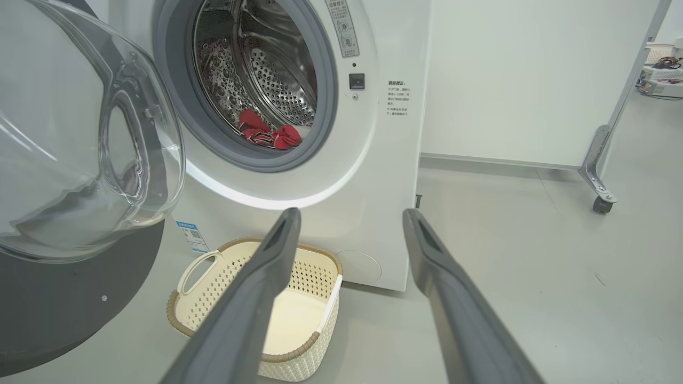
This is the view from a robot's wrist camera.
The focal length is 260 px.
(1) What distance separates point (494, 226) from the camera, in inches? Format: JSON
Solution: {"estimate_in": 29.7}
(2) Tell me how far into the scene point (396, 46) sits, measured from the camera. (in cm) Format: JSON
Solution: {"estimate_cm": 30.9}
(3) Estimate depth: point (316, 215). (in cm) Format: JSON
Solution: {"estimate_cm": 49.7}
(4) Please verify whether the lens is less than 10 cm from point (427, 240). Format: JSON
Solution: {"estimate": true}
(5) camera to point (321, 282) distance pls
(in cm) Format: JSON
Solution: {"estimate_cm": 56.4}
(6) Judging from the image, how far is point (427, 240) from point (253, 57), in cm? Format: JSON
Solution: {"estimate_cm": 77.9}
